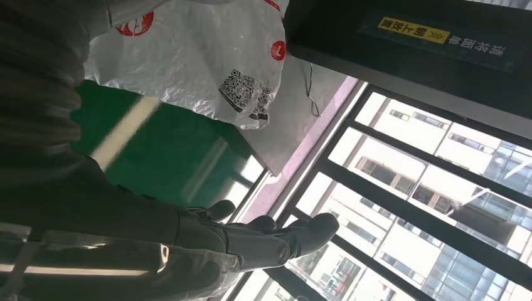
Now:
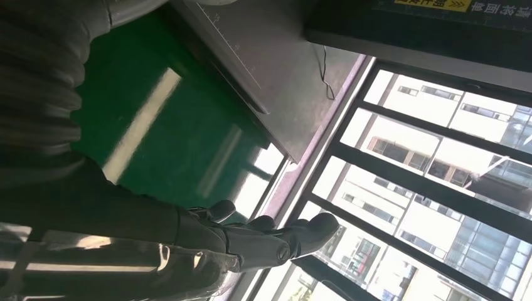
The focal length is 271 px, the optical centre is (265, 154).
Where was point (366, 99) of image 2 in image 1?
[357, 119]
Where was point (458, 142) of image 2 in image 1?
[443, 170]
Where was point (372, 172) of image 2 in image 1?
[358, 191]
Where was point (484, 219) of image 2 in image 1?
[462, 248]
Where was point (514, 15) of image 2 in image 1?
[488, 52]
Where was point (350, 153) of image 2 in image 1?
[337, 171]
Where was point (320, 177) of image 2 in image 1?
[305, 192]
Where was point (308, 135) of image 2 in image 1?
[290, 149]
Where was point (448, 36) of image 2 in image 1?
[426, 65]
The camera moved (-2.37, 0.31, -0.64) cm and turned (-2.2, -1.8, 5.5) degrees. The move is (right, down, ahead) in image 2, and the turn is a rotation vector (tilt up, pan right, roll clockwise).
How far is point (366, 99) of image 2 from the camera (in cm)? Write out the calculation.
Match in image 1: (357, 119)
Lens distortion: small
Corrected for the turn = (357, 119) rotated by (2.2, 1.8, -5.5) degrees = (363, 99)
Shift in x = 363 - 366 = -3 px, too small to triangulate
Depth by eye ≈ 220.2 cm
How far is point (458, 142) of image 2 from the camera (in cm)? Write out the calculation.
Match in image 1: (443, 170)
Lens distortion: small
Corrected for the turn = (443, 170) rotated by (2.2, 1.8, -5.5) degrees = (456, 142)
Shift in x = 456 - 458 = -2 px, too small to triangulate
Depth by eye ≈ 189.2 cm
